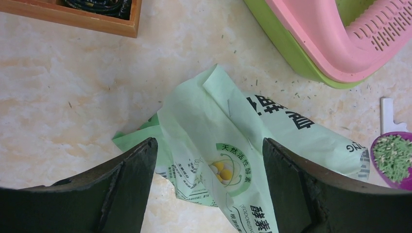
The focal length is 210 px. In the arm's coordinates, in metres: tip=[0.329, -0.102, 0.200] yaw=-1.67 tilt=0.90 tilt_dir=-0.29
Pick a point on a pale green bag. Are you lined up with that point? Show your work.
Pale green bag: pixel (233, 145)
Spot straight below the gripper: (182, 129)
Error right in the picture ≈ 0.022 m
Error up in the picture ≈ -0.004 m
Picture right, in the arm's axes = (cos(yaw), sin(yaw)) = (cos(-1.67), sin(-1.67)) = (-0.099, -0.995)
Picture up, in the arm's axes = (-sin(yaw), cos(yaw)) = (0.995, -0.099)
Move = error right × picture right + error up × picture up = 0.022 × (-0.099, -0.995) + (-0.004) × (0.995, -0.099) = (-0.006, -0.021) m
Target = tip + move = (0.329, -0.102) + (-0.006, -0.021) = (0.323, -0.123) m
Length of the move = √((-0.006)² + (-0.021)²) = 0.022 m
Lined up (within 0.02 m)? 0.022 ≥ 0.02, so no
